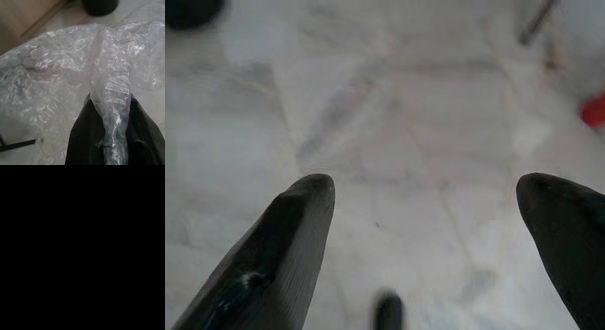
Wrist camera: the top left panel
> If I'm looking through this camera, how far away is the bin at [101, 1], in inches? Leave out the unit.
33.3
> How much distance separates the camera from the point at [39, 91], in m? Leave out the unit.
0.141
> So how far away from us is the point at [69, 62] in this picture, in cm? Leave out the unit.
12.6
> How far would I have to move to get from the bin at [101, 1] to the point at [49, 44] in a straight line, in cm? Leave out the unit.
83.7
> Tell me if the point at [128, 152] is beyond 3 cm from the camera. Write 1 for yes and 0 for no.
1
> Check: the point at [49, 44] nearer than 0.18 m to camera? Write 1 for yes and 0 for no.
1
